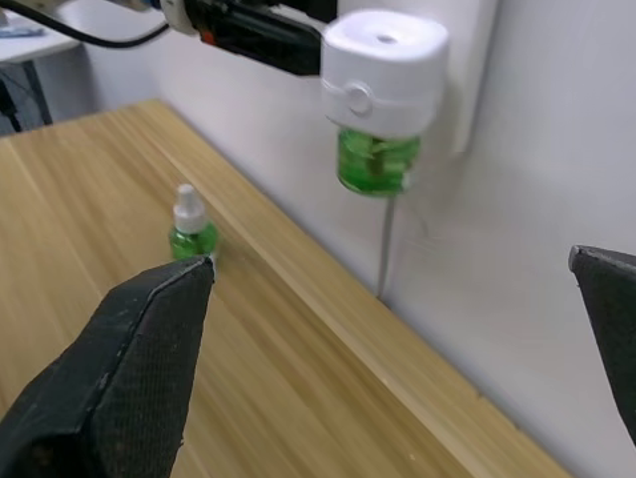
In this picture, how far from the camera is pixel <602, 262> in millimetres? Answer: 90
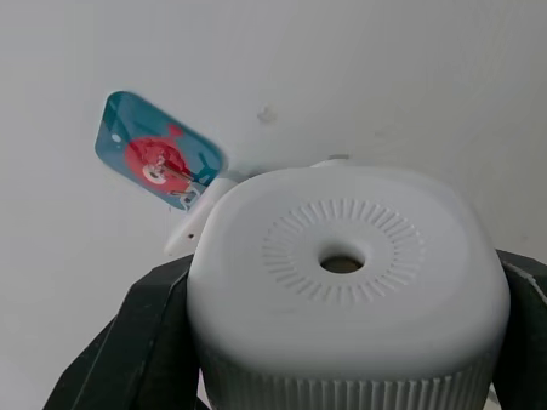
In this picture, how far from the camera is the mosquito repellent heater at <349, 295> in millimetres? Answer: 77
